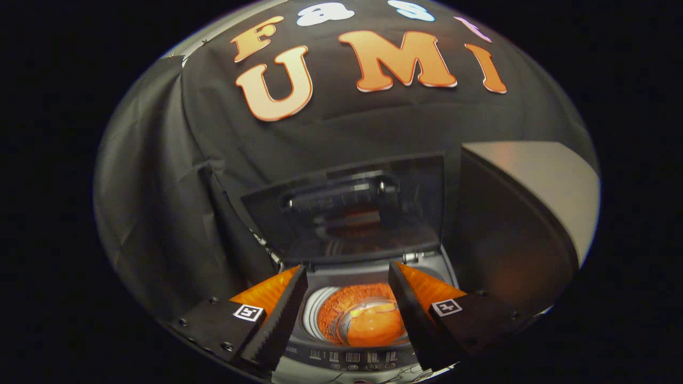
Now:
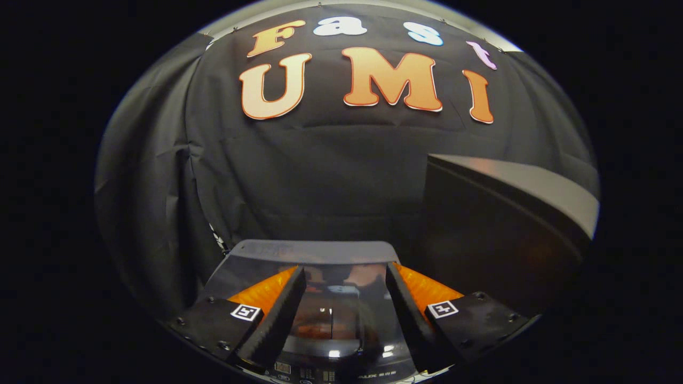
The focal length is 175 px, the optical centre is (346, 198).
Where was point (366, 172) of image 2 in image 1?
[397, 156]
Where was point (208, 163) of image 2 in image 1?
[234, 173]
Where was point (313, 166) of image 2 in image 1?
[343, 157]
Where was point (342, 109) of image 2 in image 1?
[358, 95]
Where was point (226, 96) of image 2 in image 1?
[229, 104]
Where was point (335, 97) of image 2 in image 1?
[347, 85]
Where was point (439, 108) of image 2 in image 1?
[454, 82]
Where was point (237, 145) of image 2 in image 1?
[259, 149]
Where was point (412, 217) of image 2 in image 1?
[447, 193]
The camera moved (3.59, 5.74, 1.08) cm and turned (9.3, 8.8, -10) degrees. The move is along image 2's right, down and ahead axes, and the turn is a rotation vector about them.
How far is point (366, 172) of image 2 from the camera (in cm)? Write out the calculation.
Match in image 1: (397, 156)
Lens distortion: too large to triangulate
Estimated depth ≈ 61.2 cm
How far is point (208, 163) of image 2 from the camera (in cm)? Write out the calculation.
Match in image 1: (234, 173)
Lens distortion: too large to triangulate
Estimated depth ≈ 60.0 cm
